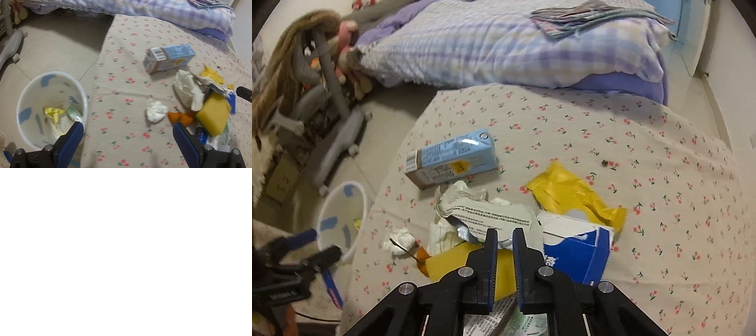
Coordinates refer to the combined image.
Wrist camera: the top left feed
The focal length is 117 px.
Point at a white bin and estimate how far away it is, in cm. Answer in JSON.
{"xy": [52, 109], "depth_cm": 28.6}
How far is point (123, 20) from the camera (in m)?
0.34
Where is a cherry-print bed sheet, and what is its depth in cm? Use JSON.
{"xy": [125, 78], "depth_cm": 23.8}
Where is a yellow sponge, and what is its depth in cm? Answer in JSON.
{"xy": [213, 113], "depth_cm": 16.2}
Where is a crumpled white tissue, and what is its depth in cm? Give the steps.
Pixel: (156, 111)
Edge pixels: (154, 122), (158, 100)
Span in the image = sqrt((158 - 154)^2 + (122 - 100)^2) = 22 px
True span: about 3.9 cm
Depth = focal length * true span / span in the image = 117 * 3.9 / 22 = 20.7 cm
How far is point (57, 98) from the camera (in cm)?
32.0
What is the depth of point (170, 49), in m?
0.21
